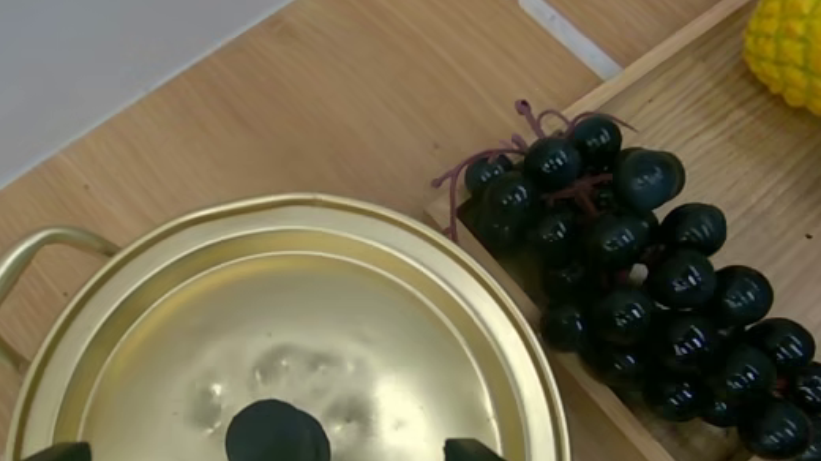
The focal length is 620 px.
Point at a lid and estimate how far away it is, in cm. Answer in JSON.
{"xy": [340, 346], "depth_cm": 19.4}
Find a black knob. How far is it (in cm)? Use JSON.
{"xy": [278, 450], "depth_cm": 16.0}
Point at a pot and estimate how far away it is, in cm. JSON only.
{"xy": [16, 278], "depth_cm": 19.4}
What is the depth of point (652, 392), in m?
0.221
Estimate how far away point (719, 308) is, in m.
0.208
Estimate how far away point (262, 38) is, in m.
0.321
